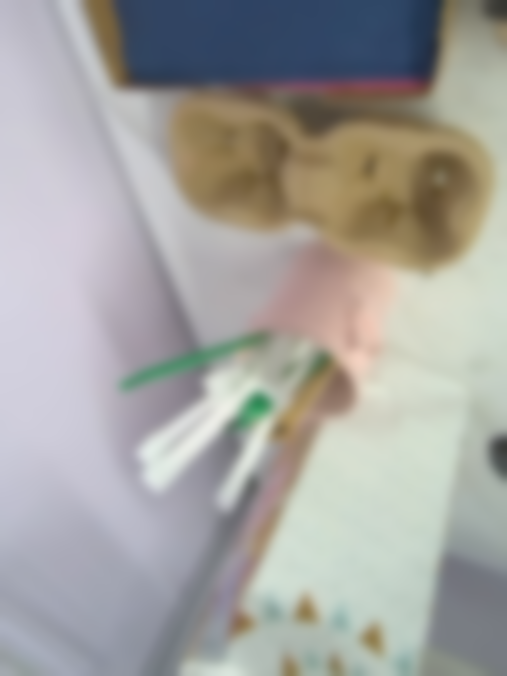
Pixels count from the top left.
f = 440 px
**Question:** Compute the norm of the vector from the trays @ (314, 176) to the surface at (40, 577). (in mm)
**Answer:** 475

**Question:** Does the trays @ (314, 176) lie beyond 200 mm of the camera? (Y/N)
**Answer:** Y.

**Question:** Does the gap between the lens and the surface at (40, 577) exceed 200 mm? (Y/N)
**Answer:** Y.

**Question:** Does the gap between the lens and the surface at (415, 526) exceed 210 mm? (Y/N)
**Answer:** Y.

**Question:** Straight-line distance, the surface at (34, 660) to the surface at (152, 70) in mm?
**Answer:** 582

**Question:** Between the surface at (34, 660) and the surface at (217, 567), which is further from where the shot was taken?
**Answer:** surface at (217, 567)

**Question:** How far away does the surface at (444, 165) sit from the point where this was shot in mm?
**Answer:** 274

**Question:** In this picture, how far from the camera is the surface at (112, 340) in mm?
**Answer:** 505

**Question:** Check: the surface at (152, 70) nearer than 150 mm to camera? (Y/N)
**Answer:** N.

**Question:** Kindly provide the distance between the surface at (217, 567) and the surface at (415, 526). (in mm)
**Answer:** 505

